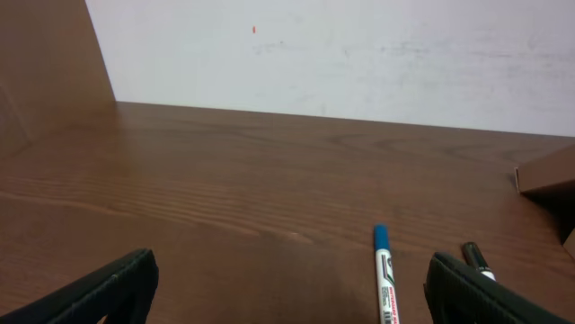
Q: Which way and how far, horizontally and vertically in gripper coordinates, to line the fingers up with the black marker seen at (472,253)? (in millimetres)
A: right: 189 mm and down: 143 mm
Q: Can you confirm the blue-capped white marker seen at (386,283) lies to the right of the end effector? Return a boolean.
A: true
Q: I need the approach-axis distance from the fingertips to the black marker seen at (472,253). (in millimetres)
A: 157 mm
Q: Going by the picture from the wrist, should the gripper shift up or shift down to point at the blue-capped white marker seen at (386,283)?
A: down
